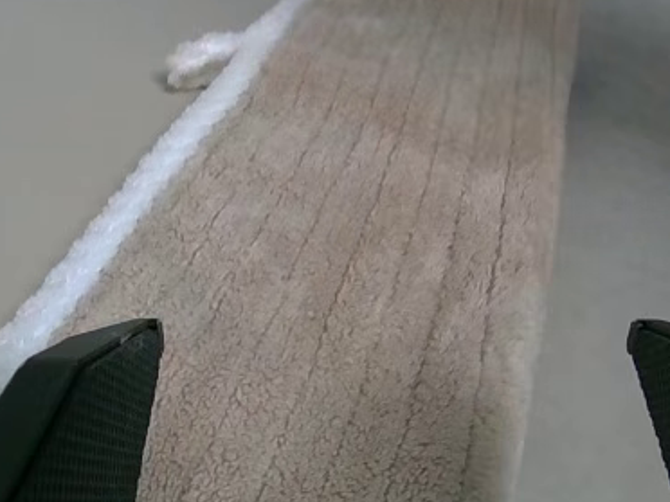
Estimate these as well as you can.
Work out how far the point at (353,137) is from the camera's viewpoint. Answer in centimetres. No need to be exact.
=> The point at (353,137) sits 21 cm from the camera.
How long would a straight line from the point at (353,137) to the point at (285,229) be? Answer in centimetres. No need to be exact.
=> The segment joining the point at (353,137) and the point at (285,229) has a length of 5 cm.
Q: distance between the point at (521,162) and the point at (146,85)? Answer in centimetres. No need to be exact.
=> The actual distance between the point at (521,162) and the point at (146,85) is close to 12 cm.
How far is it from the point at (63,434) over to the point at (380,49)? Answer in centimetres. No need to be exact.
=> The actual distance between the point at (63,434) and the point at (380,49) is close to 21 cm.
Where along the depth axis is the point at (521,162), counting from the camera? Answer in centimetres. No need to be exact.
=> The distance between the lens and the point at (521,162) is 23 cm.
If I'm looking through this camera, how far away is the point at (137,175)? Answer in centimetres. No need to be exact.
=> The point at (137,175) is at a depth of 19 cm.
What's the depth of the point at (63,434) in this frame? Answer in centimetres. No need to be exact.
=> The z-distance from the camera to the point at (63,434) is 7 cm.
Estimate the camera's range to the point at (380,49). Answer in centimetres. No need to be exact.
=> The estimated depth of the point at (380,49) from the camera is 25 cm.
